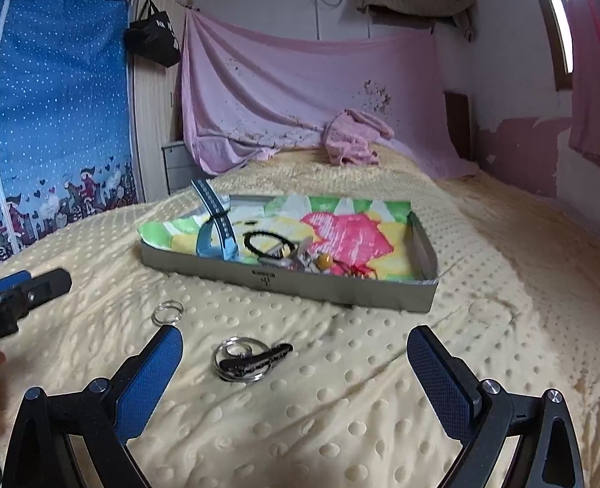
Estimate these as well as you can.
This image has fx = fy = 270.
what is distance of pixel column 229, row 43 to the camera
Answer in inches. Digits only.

55.0

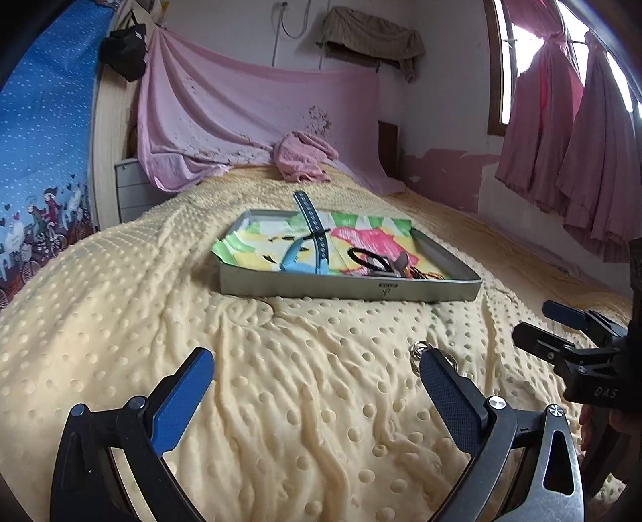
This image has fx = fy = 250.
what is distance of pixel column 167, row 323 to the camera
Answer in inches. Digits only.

7.1

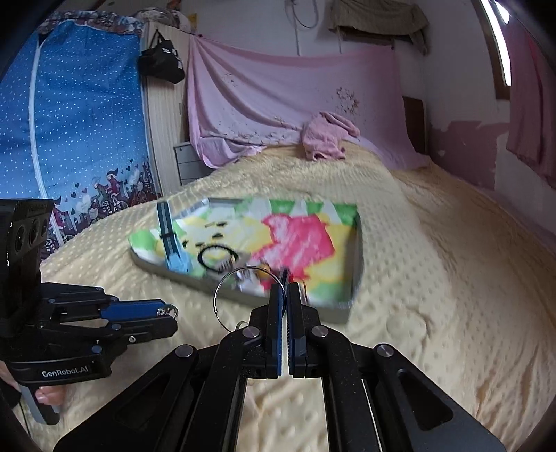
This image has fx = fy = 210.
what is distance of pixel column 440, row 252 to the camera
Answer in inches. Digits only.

15.4

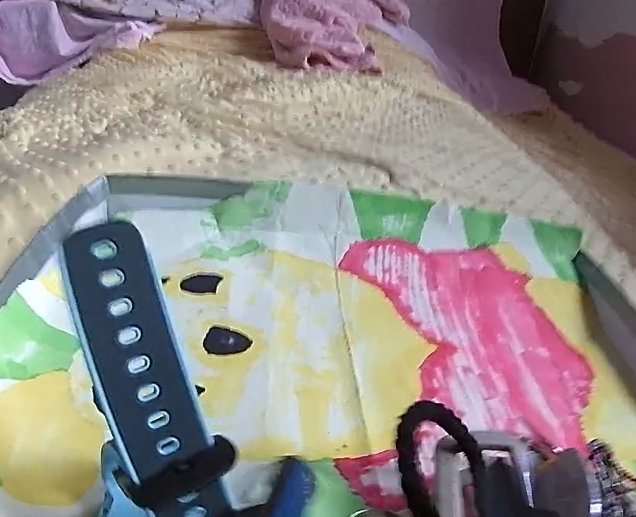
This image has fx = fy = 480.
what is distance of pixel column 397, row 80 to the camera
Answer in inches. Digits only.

34.7

